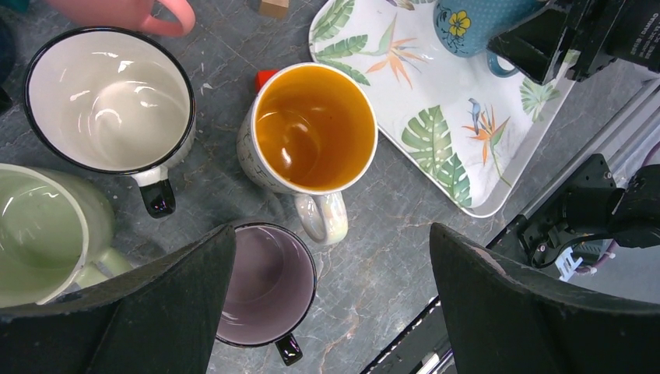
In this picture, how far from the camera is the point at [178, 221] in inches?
Around 12 inches.
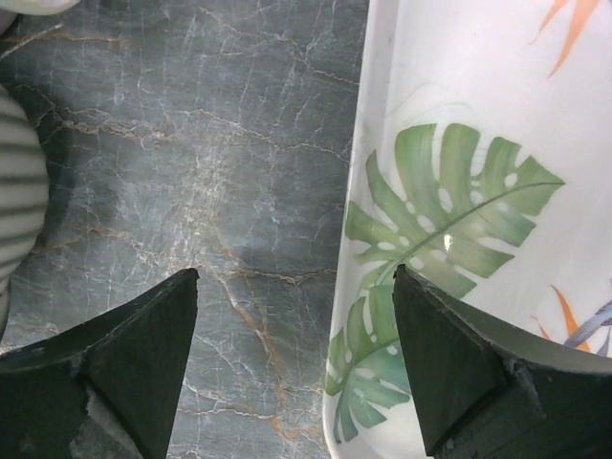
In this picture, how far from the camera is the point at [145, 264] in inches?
Around 7 inches.
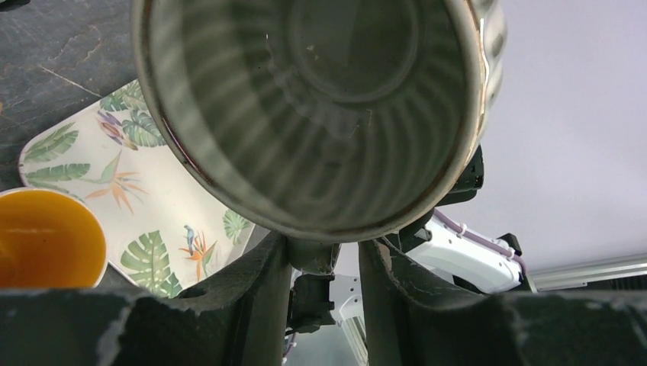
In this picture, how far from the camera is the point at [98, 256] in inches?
Around 10 inches.
